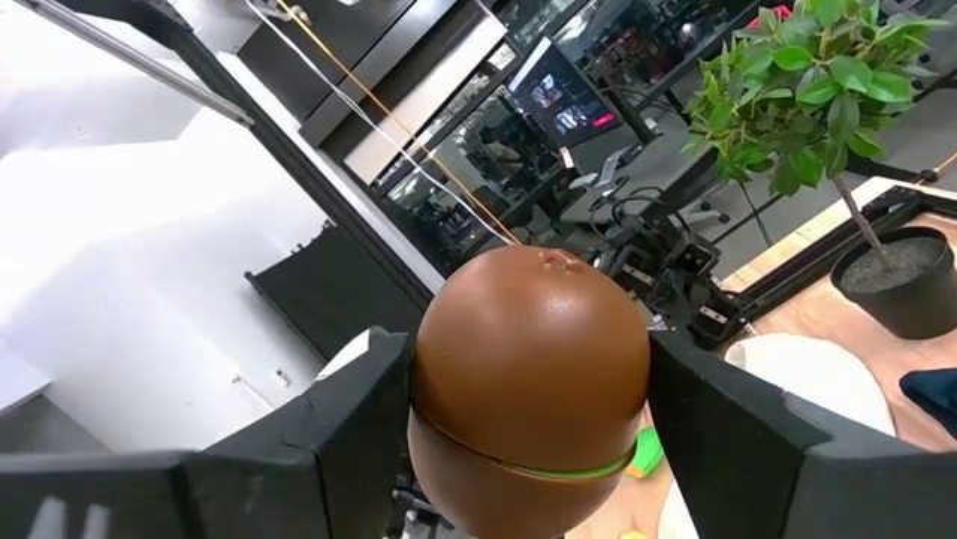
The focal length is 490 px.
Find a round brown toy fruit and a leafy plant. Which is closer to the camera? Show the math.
Round brown toy fruit: at (533, 351), depth: about 9.1 cm
Leafy plant: at (809, 81), depth: about 43.6 cm
Comparison: 9.1 < 43.6
Closer: round brown toy fruit
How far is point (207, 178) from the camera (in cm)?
336.6
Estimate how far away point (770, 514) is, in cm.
6.5
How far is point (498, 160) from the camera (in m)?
3.636
